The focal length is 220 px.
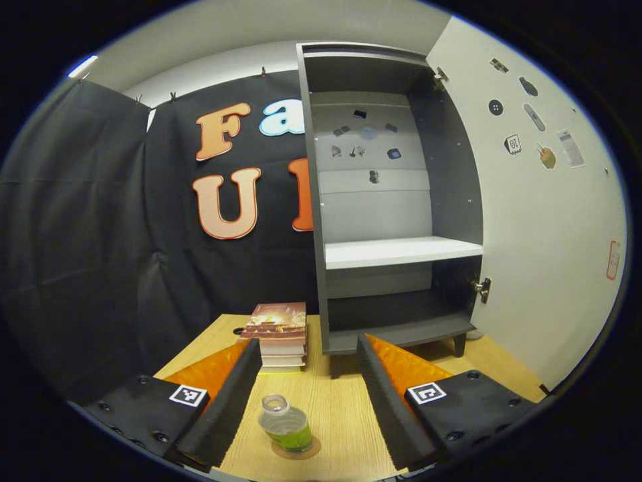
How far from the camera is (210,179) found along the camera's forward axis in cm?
74.5

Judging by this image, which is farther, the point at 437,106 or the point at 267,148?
the point at 267,148

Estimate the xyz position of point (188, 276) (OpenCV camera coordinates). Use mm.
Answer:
(-603, 184, 834)

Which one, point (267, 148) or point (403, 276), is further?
point (267, 148)

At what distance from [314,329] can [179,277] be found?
2.137 feet

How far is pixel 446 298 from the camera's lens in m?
0.51

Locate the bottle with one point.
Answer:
[285,423]

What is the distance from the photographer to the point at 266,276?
829mm

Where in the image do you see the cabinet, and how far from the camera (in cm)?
[394,201], 62.5 cm

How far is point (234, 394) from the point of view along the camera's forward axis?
0.238 feet

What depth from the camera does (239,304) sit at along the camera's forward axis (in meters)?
0.87

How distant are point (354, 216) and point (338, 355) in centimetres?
46.6

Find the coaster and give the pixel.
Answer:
(310, 452)

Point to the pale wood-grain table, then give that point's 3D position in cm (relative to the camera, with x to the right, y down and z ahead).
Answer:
(334, 402), at (3.8, 38.8, 33.1)

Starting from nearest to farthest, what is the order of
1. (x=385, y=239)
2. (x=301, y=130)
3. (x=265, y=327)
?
(x=265, y=327)
(x=385, y=239)
(x=301, y=130)

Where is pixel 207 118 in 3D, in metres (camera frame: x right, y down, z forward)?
(-0.517, -0.658, 0.737)

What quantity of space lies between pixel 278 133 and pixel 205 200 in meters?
0.43

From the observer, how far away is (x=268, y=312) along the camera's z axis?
23.77 inches

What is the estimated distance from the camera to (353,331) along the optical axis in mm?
427

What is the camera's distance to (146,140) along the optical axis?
68.3 cm

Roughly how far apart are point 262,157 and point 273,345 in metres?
0.72
